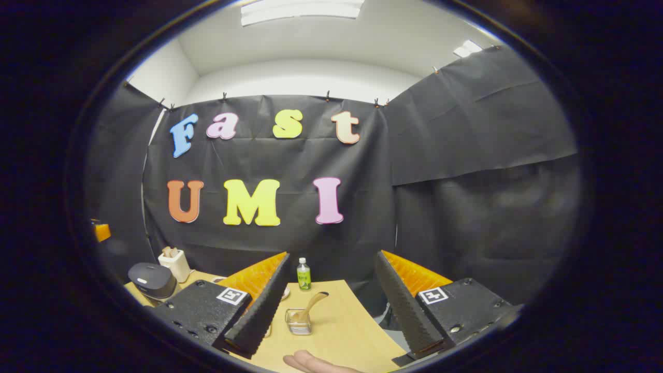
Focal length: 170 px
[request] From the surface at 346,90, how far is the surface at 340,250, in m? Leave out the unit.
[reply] 1.35
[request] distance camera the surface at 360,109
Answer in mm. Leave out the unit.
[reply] 1085
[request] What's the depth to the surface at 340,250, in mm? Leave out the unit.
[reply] 954
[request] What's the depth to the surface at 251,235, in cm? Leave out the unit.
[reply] 84
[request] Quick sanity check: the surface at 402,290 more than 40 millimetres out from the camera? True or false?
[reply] True.
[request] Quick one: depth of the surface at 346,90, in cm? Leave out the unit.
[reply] 113
